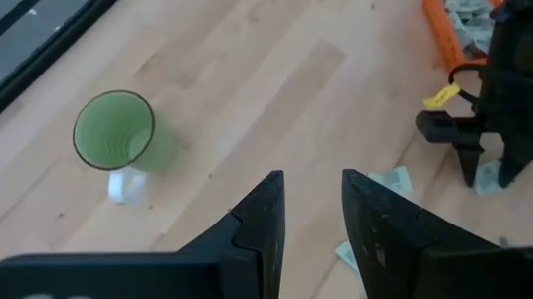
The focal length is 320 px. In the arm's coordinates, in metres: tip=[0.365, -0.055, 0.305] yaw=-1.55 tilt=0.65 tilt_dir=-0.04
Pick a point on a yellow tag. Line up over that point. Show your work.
Yellow tag: pixel (441, 98)
Going straight down, the gripper lands at: (279, 212)
Error right in the image ~ 0.199 m
Error up in the image ~ 0.134 m
Image right, in the arm's axes = (cos(yaw), sin(yaw)) = (cos(-1.55), sin(-1.55)) = (0.021, -1.000)
Image up, in the arm's axes = (-sin(yaw), cos(yaw)) = (1.000, 0.021)
Move = error right * image right + error up * image up = 0.199 * (0.021, -1.000) + 0.134 * (1.000, 0.021) = (0.138, -0.196) m
Goal = tip + move = (0.365, -0.055) + (0.138, -0.196) = (0.503, -0.251) m
Distance to move = sqrt(0.138**2 + (-0.196)**2) = 0.240 m
Lined up before moving (within 0.02 m)? 0.240 >= 0.02, so no
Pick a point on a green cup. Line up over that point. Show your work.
Green cup: pixel (114, 130)
Going straight down, the gripper lands at: (279, 212)
Error right in the image ~ -0.199 m
Error up in the image ~ 0.093 m
Image right, in the arm's axes = (cos(yaw), sin(yaw)) = (cos(-1.55), sin(-1.55)) = (0.021, -1.000)
Image up, in the arm's axes = (-sin(yaw), cos(yaw)) = (1.000, 0.021)
Move = error right * image right + error up * image up = -0.199 * (0.021, -1.000) + 0.093 * (1.000, 0.021) = (0.089, 0.201) m
Goal = tip + move = (0.365, -0.055) + (0.089, 0.201) = (0.454, 0.146) m
Distance to move = sqrt(0.089**2 + 0.201**2) = 0.220 m
Lined up before moving (within 0.02 m)? 0.220 >= 0.02, so no
